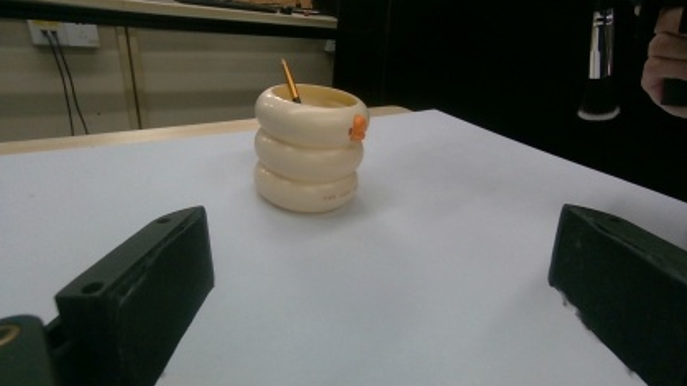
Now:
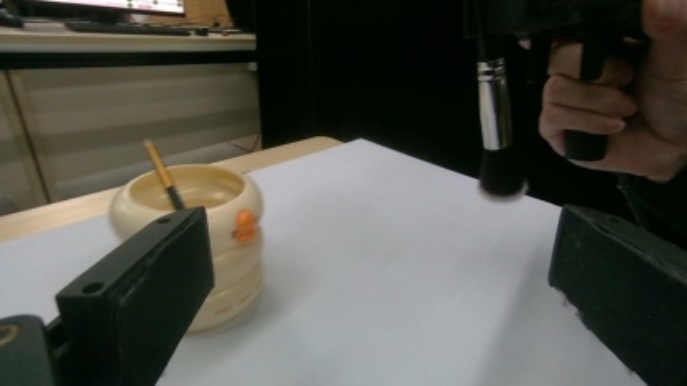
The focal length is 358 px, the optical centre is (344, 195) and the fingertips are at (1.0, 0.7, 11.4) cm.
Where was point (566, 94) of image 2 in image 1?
[667, 48]
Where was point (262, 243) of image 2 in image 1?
[362, 155]
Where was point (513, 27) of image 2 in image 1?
out of view
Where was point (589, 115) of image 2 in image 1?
[685, 64]
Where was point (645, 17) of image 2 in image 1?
out of view
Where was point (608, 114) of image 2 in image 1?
out of view
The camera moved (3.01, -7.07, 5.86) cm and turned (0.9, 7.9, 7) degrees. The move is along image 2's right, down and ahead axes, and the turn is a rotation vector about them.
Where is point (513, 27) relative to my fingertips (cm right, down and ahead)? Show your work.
Same point in image 1: out of view, so can't triangulate
Depth by eye: about 15.6 cm
Right of the camera: about 7.5 cm
Down from the camera: about -7.4 cm
Offset = (right, down, depth) - fingertips = (7.5, -7.4, 15.6) - (1.0, 0.7, 11.4) = (6.5, -8.1, 4.2) cm
Would closing now pinch that exact spot? no
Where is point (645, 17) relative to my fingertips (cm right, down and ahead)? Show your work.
Same point in image 1: out of view, so can't triangulate
Depth by eye: about 17.4 cm
Right of the camera: about 14.8 cm
Down from the camera: about -8.7 cm
Offset = (right, down, depth) - fingertips = (14.8, -8.7, 17.4) - (1.0, 0.7, 11.4) = (13.8, -9.4, 6.0) cm
Would closing now pinch that exact spot? no
